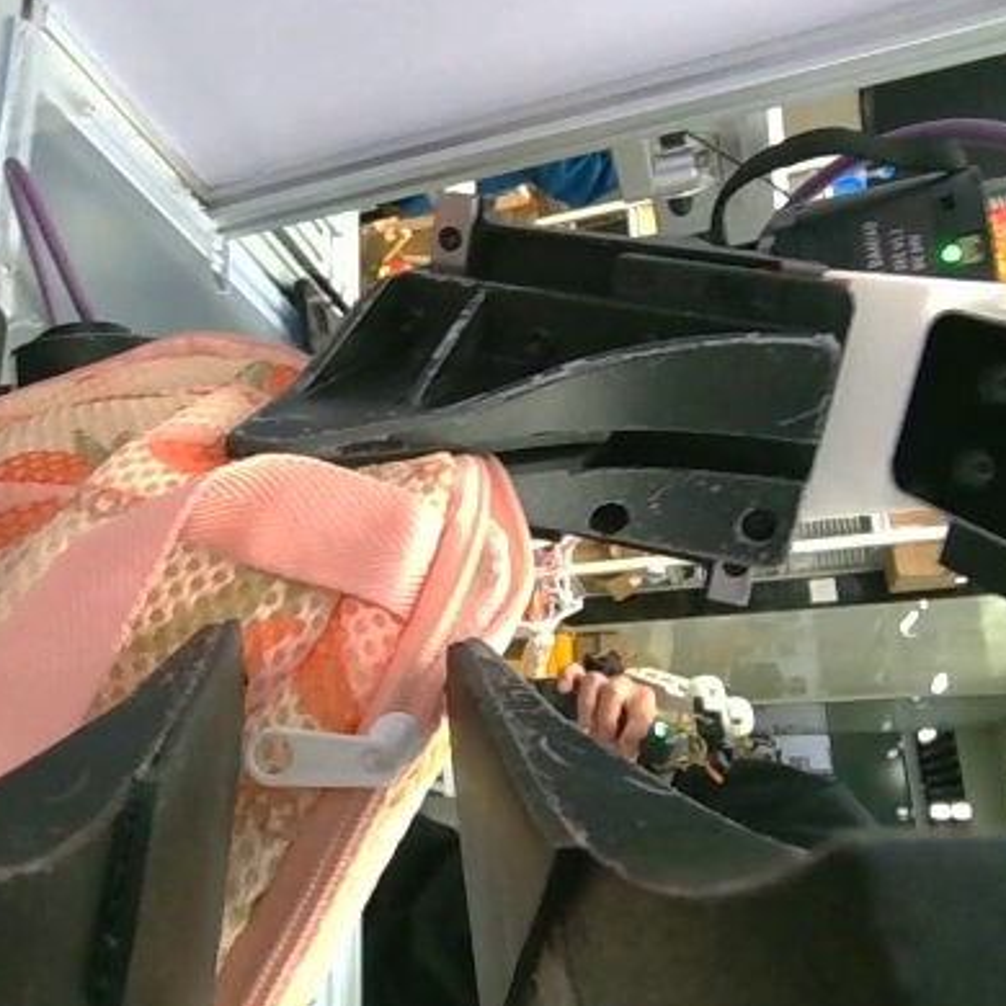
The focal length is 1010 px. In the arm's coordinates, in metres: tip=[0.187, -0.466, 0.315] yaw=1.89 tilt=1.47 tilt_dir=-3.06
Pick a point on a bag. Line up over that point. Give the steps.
Bag: at (1, 586)
Spot straight below the gripper: (349, 648)
Error right in the image ≈ -0.021 m
Error up in the image ≈ 0.009 m
Image right, in the arm's axes = (cos(yaw), sin(yaw)) = (cos(1.89), sin(1.89)) = (-0.314, 0.949)
Image up, in the arm's axes = (-sin(yaw), cos(yaw)) = (-0.949, -0.314)
Move = error right × image right + error up × image up = -0.021 × (-0.314, 0.949) + 0.009 × (-0.949, -0.314) = (-0.002, -0.023) m
Goal = tip + move = (0.187, -0.466) + (-0.002, -0.023) = (0.185, -0.489) m
Length of the move = √((-0.002)² + (-0.023)²) = 0.023 m
Already lined up (within 0.02 m)? 0.023 ≥ 0.02, so no
